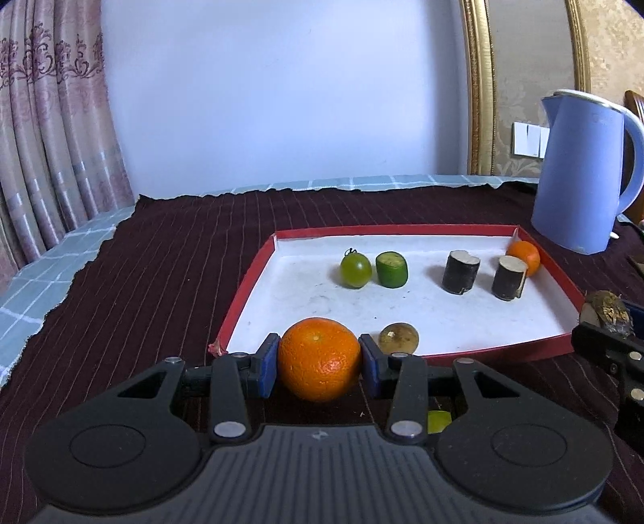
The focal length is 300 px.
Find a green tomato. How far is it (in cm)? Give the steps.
Location: (355, 269)
Edge pixels: (347, 287), (363, 254)
Apparent span = sqrt((363 - 347)^2 + (287 - 254)^2) = 37 px
Actual span ≈ 3.6 cm
Depth = focal length * actual span / apparent span = 300 * 3.6 / 37 = 29.2 cm
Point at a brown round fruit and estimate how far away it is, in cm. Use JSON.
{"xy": [399, 337], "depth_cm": 21.2}
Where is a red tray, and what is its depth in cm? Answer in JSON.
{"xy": [250, 290], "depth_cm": 28.1}
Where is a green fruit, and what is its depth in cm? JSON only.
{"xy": [438, 420], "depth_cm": 14.1}
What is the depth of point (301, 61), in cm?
71.2
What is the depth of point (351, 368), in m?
0.122
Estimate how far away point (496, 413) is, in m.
0.059
